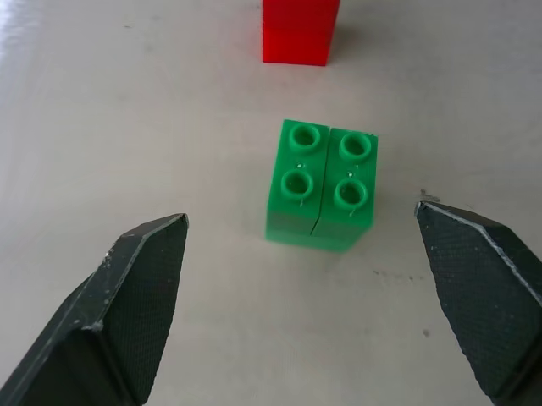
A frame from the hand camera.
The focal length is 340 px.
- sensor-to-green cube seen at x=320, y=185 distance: 10 cm.
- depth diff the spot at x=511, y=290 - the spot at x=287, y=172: -4 cm.
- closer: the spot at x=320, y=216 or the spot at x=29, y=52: The spot at x=320, y=216.
